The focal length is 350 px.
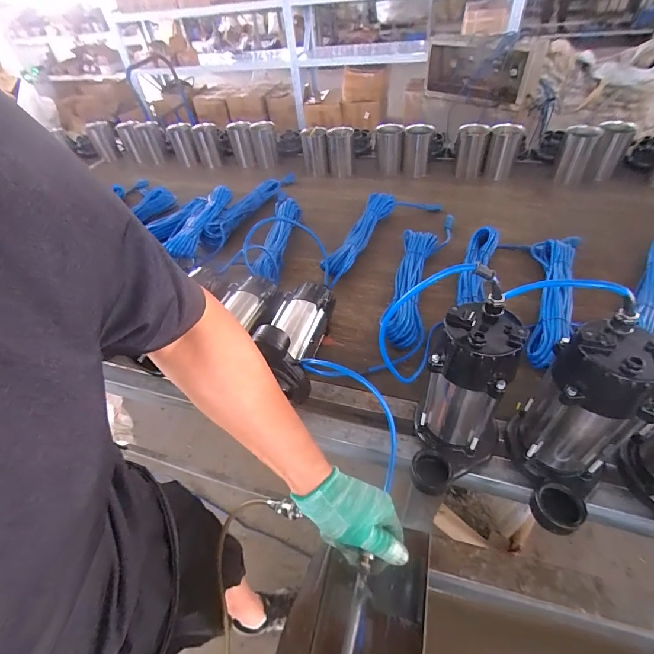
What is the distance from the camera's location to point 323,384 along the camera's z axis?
2.116ft

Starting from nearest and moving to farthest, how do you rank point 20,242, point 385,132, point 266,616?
point 20,242 < point 266,616 < point 385,132

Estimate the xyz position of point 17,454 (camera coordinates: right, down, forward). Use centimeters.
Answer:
(-16.5, 6.8, 18.8)

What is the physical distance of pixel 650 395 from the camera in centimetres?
34.9

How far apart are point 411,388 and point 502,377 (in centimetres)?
24.0

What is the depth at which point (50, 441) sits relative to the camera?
0.208 meters

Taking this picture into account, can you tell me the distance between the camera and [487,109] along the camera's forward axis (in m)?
1.928

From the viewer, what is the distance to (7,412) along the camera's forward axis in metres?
0.185

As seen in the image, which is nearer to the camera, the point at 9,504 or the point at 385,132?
the point at 9,504

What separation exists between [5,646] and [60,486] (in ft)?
0.266

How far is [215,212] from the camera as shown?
40.92 inches

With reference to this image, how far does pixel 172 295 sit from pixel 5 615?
0.703 ft

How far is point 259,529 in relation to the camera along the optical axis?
1.218 metres

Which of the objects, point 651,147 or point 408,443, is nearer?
point 408,443

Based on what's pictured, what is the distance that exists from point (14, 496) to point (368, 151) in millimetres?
1386

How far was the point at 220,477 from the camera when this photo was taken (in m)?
1.198

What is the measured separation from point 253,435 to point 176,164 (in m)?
1.395

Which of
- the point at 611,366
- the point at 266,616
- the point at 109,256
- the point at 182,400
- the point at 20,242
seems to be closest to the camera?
the point at 20,242

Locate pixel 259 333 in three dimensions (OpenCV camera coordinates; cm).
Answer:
(-9.9, 0.9, 51.9)

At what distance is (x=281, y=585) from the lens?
107.0 centimetres

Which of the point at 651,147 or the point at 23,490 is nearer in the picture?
the point at 23,490

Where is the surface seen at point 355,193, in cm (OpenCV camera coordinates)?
(9.2, -42.7, 113.1)

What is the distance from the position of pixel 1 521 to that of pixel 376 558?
34.9cm
